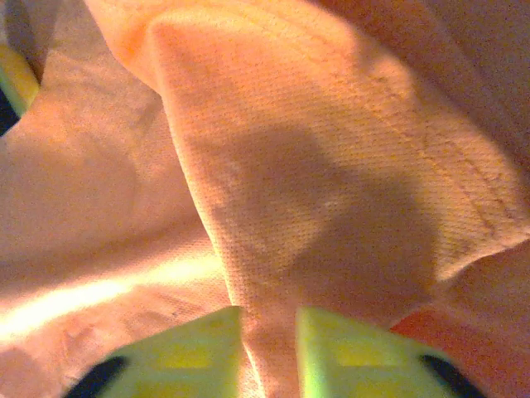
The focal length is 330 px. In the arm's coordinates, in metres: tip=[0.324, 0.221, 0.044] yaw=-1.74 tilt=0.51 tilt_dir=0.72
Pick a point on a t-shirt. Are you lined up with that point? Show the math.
T-shirt: pixel (331, 166)
Where the gripper would land: (299, 289)
Error right in the image ≈ 0.011 m
Error up in the image ≈ 0.044 m
Image right, in the arm's axes = (cos(yaw), sin(yaw)) = (cos(-1.74), sin(-1.74)) = (-0.168, -0.986)
Image up, in the arm's axes = (-sin(yaw), cos(yaw)) = (0.986, -0.168)
Move = error right · image right + error up · image up = 0.011 · (-0.168, -0.986) + 0.044 · (0.986, -0.168) = (0.042, -0.018) m
Target = tip + move = (0.324, 0.221) + (0.042, -0.018) = (0.366, 0.203) m
Length of the move = √(0.042² + (-0.018)²) = 0.046 m
Lined up (within 0.02 m)? 0.046 ≥ 0.02, so no
